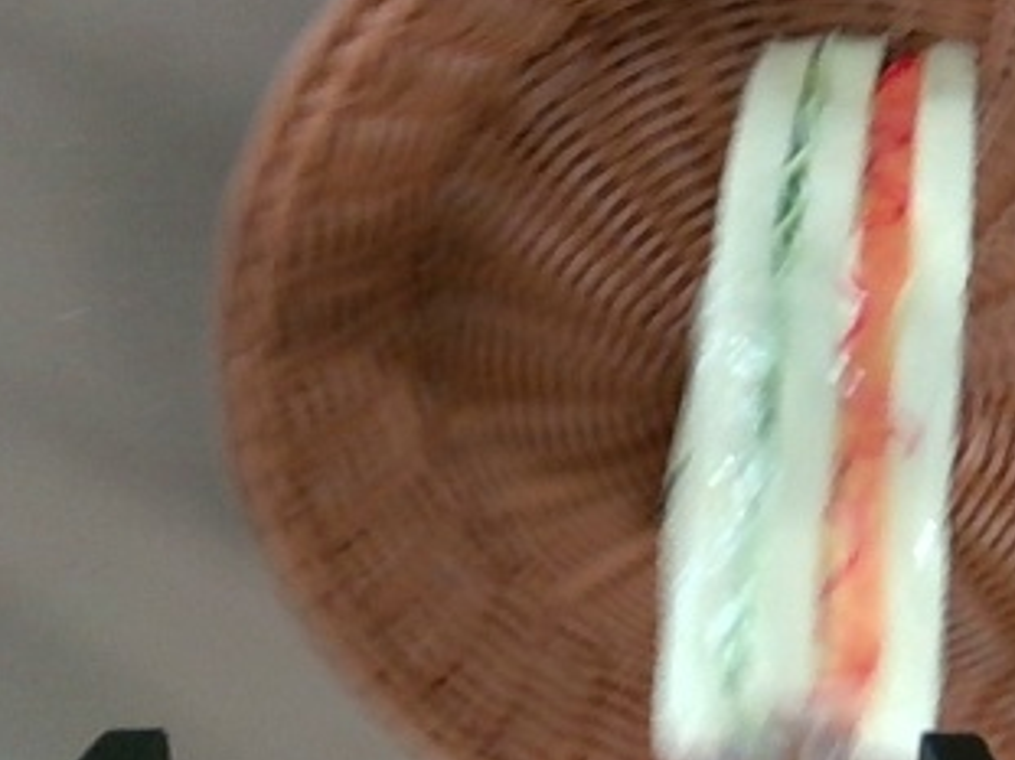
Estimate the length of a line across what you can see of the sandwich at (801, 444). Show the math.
True size: about 5.4 cm
Edge pixels: (673, 436), (954, 454)
Size in pixels = sqrt((954 - 673)^2 + (454 - 436)^2) = 282 px
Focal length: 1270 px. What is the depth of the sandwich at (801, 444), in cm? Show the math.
Depth = focal length * true size / size in pixels = 1270 * 5.4 / 282 = 24.3 cm
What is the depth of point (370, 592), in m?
0.340
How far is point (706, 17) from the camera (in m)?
0.293
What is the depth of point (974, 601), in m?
0.351
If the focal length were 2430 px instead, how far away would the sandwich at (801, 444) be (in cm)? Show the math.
Depth = focal length * true size / size in pixels = 2430 * 5.4 / 282 = 46.5 cm
